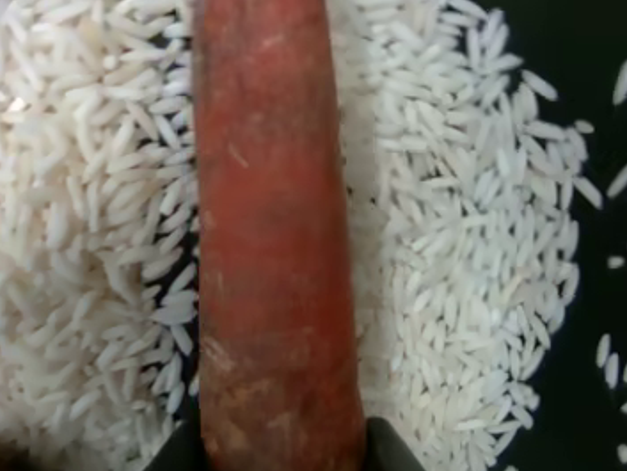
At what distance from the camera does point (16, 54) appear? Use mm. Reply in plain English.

The depth of point (16, 54) is 79 millimetres.

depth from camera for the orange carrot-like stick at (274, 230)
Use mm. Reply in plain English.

From where the picture was taken, the orange carrot-like stick at (274, 230) is about 70 millimetres away.

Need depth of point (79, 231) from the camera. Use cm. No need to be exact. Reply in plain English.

Looking through the camera, point (79, 231) is about 9 centimetres away.

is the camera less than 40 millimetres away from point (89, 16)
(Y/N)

N

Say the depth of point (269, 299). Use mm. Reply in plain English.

Looking through the camera, point (269, 299) is about 71 millimetres away.

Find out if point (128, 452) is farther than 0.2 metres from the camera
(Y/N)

N

